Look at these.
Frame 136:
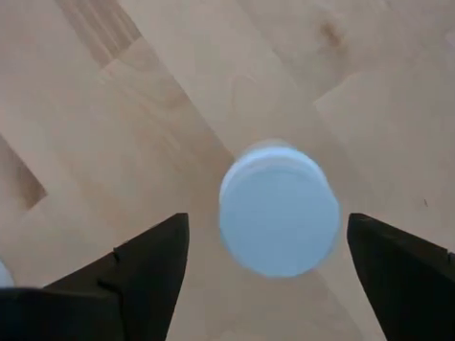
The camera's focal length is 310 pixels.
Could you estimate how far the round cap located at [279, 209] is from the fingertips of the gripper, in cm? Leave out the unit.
2.0
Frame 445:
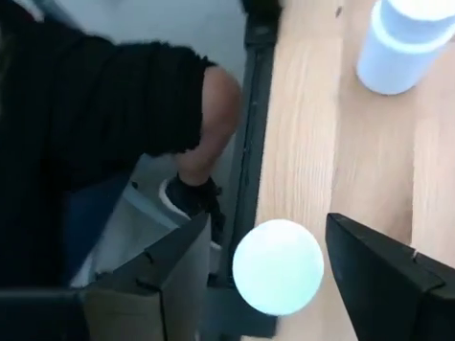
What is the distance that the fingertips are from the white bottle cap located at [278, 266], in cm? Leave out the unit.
1.9
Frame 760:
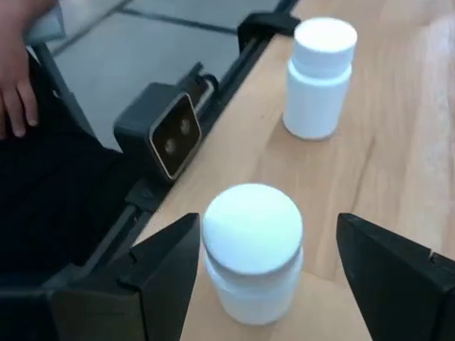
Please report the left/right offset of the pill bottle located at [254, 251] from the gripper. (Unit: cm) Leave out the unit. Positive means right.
-0.5
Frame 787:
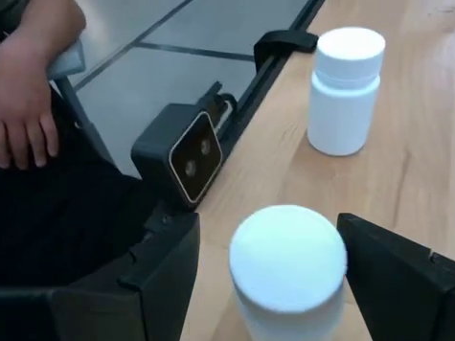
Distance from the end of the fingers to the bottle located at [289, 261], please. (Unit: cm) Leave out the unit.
2.3
